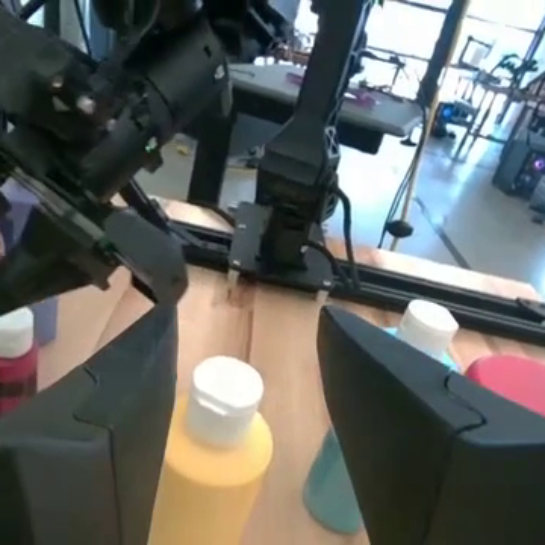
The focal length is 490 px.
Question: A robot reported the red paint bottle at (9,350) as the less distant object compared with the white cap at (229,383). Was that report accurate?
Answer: no

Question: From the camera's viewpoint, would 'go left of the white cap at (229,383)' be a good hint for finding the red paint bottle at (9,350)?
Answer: yes

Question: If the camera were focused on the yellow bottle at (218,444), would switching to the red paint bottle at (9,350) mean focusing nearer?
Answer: no

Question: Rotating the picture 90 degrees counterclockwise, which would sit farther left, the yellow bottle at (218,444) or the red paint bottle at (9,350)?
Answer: the red paint bottle

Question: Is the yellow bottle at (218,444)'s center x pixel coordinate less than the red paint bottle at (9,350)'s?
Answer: no

